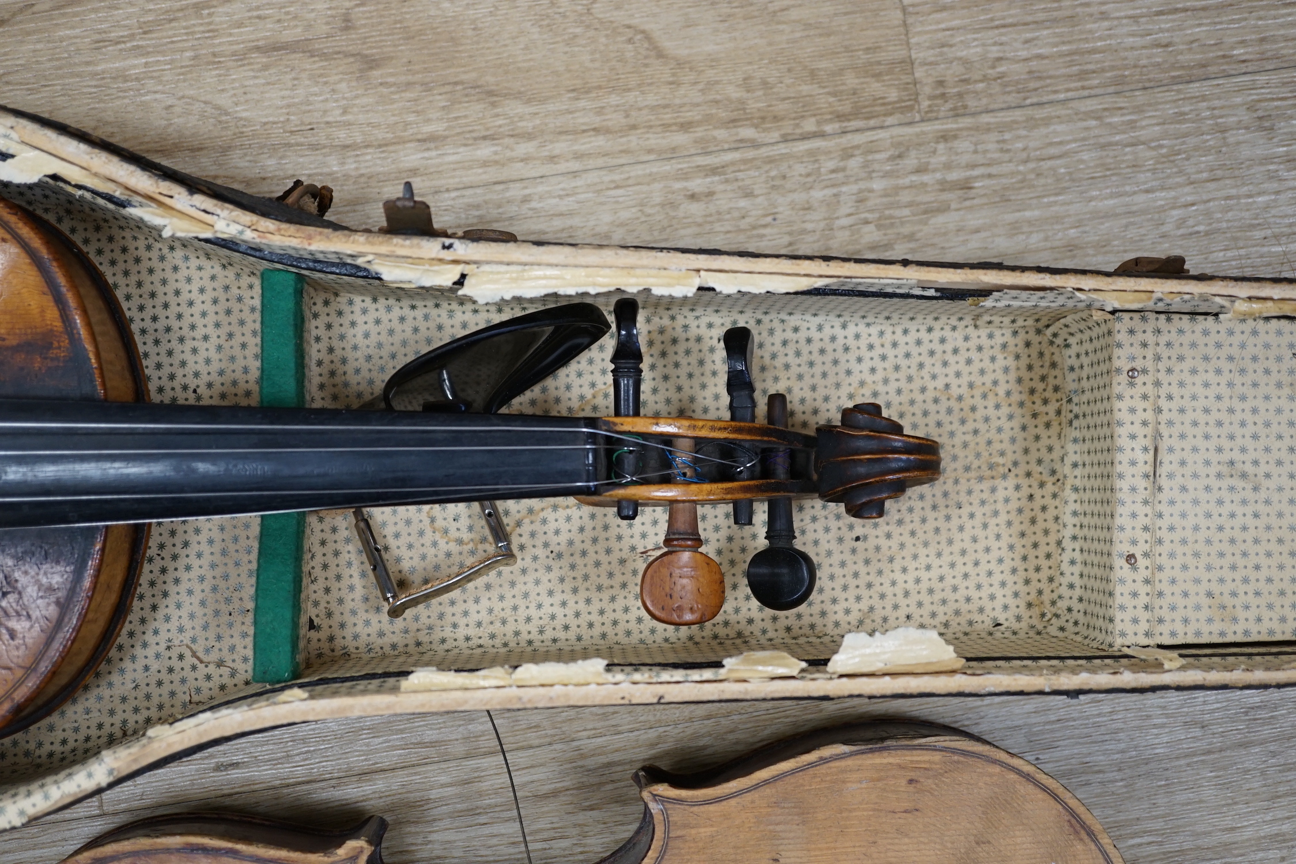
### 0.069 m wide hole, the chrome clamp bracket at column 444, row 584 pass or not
Yes.

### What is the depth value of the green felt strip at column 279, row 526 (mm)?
288 mm.

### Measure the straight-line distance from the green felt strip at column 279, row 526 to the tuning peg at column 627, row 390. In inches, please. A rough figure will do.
5 in.

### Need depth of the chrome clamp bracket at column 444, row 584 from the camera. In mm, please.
308 mm.

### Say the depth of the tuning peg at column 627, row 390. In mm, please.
279 mm.

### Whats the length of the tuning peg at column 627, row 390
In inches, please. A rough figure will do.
3 in.

